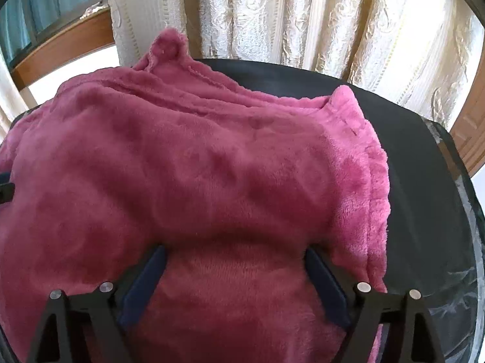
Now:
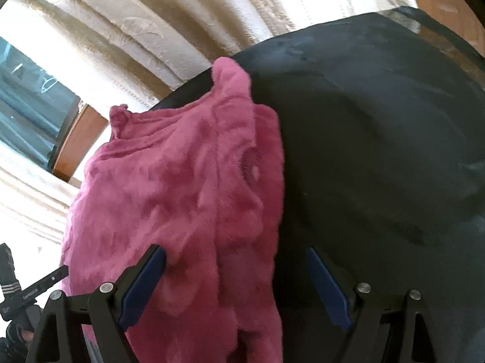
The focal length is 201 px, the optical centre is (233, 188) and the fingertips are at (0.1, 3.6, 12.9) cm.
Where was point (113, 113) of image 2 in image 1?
[166, 38]
